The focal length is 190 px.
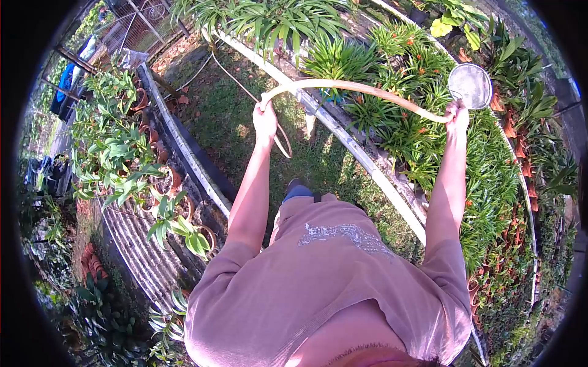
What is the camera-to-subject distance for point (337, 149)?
1.502 metres

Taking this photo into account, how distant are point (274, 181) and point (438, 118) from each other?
1.244 m

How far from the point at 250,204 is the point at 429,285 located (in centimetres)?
38.4

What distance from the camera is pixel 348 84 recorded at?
0.293 meters

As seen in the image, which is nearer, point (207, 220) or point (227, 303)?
point (227, 303)

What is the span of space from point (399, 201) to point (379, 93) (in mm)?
701

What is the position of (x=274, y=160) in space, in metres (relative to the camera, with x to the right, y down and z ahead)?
(-0.235, -0.215, 1.454)

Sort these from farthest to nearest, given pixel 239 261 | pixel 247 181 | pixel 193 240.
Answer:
pixel 193 240, pixel 247 181, pixel 239 261

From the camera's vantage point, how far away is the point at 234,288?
0.204 metres

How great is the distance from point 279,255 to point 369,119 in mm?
637

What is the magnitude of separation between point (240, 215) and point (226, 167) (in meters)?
1.201

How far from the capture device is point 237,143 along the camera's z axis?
57.09 inches

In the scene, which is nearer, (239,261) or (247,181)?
(239,261)

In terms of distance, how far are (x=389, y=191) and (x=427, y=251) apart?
563 mm

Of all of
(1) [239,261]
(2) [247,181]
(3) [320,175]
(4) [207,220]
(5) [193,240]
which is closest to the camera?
(1) [239,261]

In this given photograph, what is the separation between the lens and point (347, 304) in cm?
16.2

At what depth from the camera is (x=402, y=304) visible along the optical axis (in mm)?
174

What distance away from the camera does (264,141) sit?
44.7 centimetres

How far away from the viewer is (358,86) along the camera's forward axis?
0.292m

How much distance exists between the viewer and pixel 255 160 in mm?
441

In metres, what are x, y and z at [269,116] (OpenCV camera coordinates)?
(-0.091, -0.183, 0.457)

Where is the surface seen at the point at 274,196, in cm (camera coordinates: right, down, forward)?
(-23.5, 6.6, 145.9)

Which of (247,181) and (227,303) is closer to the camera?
(227,303)
